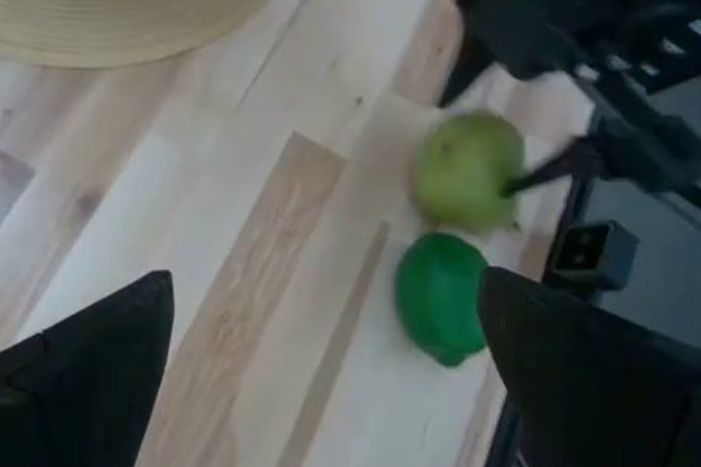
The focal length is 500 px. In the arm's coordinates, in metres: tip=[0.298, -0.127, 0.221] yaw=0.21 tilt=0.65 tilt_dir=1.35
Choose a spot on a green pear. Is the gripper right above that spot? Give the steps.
Green pear: pixel (472, 153)
Where the gripper would land: (190, 313)
Gap right in the image ≈ 0.169 m
Gap up in the image ≈ 0.102 m
Image right, in the arm's axes = (cos(yaw), sin(yaw)) = (cos(0.21), sin(0.21)) = (0.978, 0.208)
Image up, in the arm's axes = (-sin(yaw), cos(yaw)) = (-0.208, 0.978)
Move = gap right · image right + gap up · image up = 0.169 · (0.978, 0.208) + 0.102 · (-0.208, 0.978) = (0.144, 0.135) m
Target = tip + move = (0.298, -0.127) + (0.144, 0.135) = (0.442, 0.008) m
Length of the move = √(0.144² + 0.135²) = 0.197 m
Lined up (within 0.02 m)? 0.197 ≥ 0.02, so no
